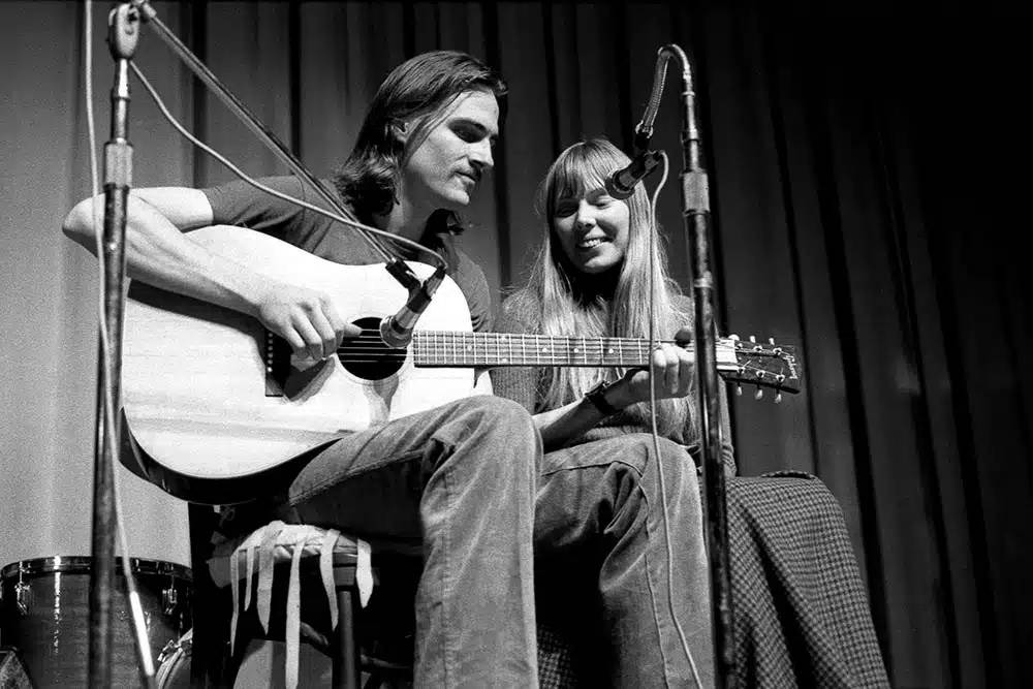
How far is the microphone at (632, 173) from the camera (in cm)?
145.0
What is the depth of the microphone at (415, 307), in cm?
155.7
